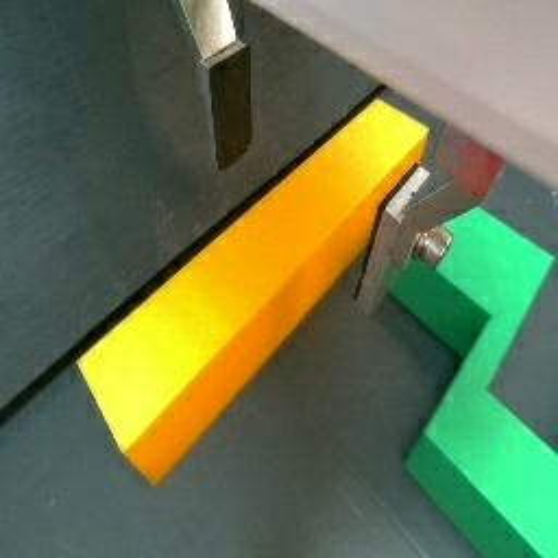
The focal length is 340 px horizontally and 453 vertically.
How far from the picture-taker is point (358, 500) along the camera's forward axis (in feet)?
0.460

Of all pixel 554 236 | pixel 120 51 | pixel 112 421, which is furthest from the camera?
pixel 554 236

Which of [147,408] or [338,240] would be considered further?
[338,240]

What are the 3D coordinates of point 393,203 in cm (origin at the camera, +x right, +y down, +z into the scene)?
(3.8, -1.8, 10.7)

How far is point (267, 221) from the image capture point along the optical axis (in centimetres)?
16.6

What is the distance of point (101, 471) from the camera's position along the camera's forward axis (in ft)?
0.484

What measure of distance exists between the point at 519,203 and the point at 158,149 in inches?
8.97

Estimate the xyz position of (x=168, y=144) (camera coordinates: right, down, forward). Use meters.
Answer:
(-0.058, -0.057, 0.190)

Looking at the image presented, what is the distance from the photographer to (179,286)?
148 millimetres

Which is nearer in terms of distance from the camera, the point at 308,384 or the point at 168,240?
the point at 308,384

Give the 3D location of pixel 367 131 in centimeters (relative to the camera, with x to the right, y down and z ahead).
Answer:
(5.6, -6.6, 19.9)

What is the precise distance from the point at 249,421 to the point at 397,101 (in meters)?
0.234

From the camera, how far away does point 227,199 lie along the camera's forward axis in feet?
0.686

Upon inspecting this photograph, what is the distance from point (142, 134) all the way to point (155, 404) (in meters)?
0.114

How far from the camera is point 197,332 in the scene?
5.40 inches

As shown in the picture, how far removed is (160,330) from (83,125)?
0.093m

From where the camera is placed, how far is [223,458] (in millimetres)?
149

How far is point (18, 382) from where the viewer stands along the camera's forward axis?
0.513 ft

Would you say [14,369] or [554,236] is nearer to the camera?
[14,369]

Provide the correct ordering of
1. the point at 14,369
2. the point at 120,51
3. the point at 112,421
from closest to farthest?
1. the point at 112,421
2. the point at 14,369
3. the point at 120,51

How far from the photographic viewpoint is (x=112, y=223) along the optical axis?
0.577ft

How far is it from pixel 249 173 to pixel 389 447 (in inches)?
5.59

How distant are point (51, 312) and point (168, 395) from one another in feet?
0.264
